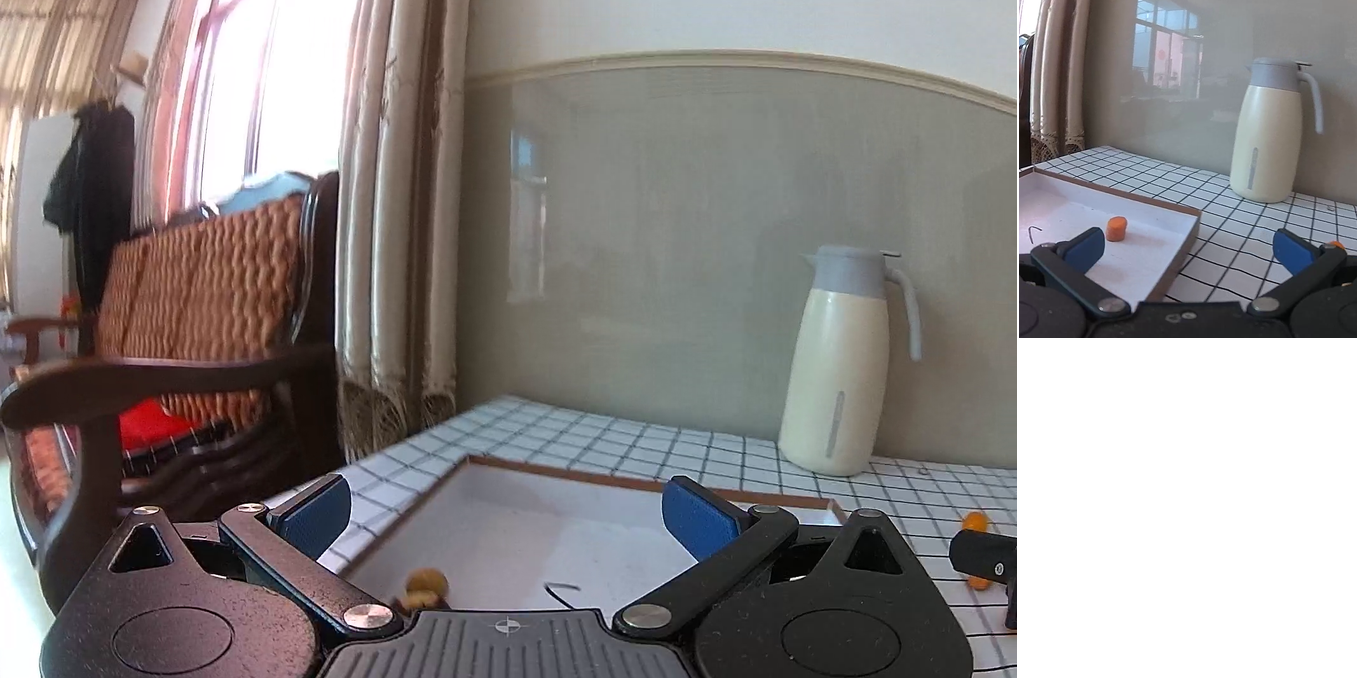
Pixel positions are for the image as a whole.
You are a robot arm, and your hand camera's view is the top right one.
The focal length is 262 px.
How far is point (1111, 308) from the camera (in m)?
0.06
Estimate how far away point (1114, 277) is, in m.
0.27
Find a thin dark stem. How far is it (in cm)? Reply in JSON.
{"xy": [1030, 229], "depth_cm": 32.2}
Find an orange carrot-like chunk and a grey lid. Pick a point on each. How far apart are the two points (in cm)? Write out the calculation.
Orange carrot-like chunk: pixel (1116, 228), depth: about 32.6 cm
Grey lid: pixel (1274, 74), depth: about 43.1 cm
Gap in the image plane: about 35.0 cm
Depth gap = 43.1 - 32.6 = 10.5 cm
Distance = sqrt(gap in the image plane^2 + depth gap^2) = sqrt(35.0^2 + 10.5^2) = 36.5 cm
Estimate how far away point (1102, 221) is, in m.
0.38
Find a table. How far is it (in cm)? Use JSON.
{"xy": [1266, 210], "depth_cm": 46.0}
